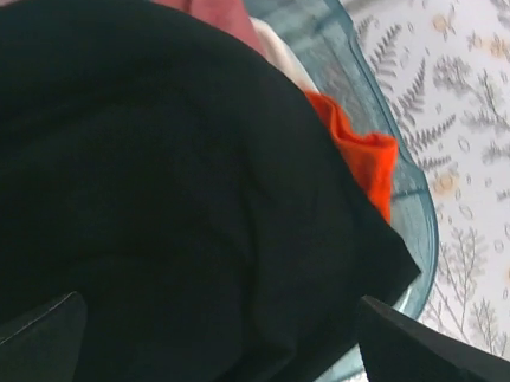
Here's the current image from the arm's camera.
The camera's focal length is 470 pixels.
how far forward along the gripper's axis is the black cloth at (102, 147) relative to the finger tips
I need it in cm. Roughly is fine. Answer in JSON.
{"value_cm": 8}

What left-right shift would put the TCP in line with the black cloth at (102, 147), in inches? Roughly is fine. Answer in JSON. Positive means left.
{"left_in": 2}

